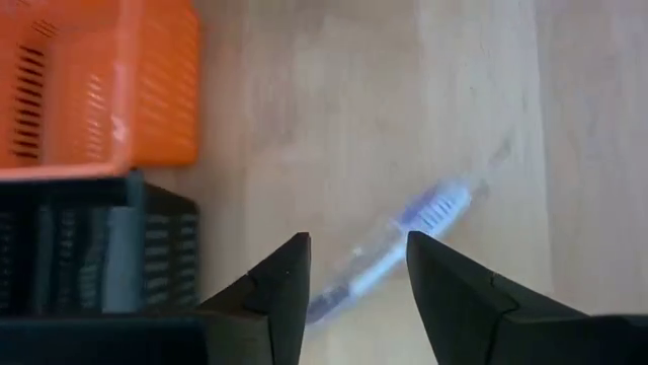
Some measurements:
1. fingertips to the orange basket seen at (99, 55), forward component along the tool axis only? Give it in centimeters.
13.0 cm
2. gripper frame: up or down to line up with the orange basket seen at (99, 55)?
up
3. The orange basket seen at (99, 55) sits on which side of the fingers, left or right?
left
